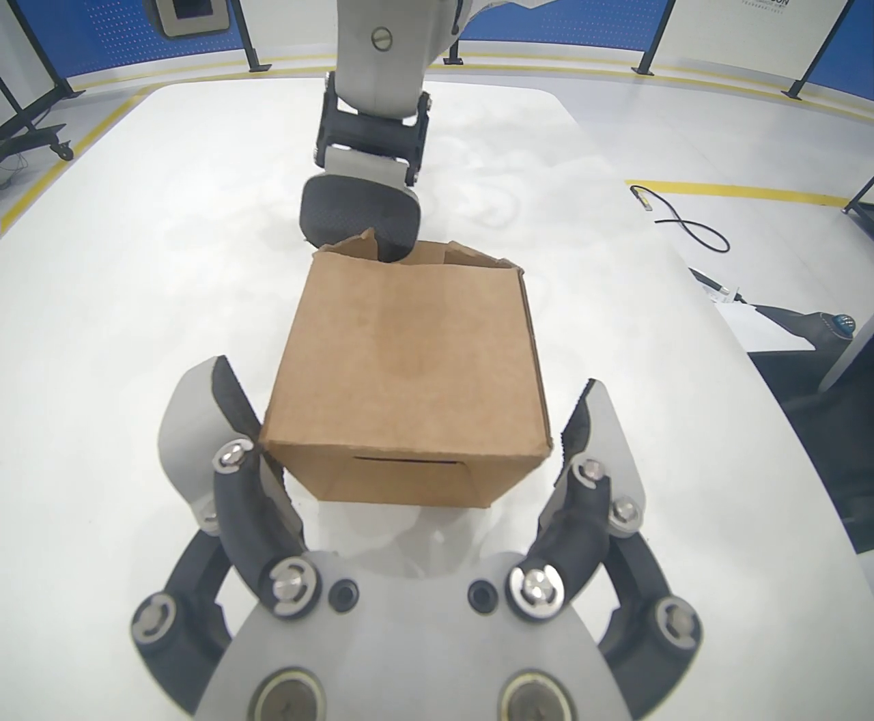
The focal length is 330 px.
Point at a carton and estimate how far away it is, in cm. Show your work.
Location: (410, 356)
Opposite edges: (279, 365), (541, 379)
Apparent size = √((541 - 279)² + (379 - 365)²) = 262 px
True size ≈ 8.3 cm
Depth = focal length · true size / apparent size = 330 · 8.3 / 262 = 10.5 cm
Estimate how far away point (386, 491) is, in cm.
13.3
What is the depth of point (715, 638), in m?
0.127
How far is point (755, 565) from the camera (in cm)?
14.3
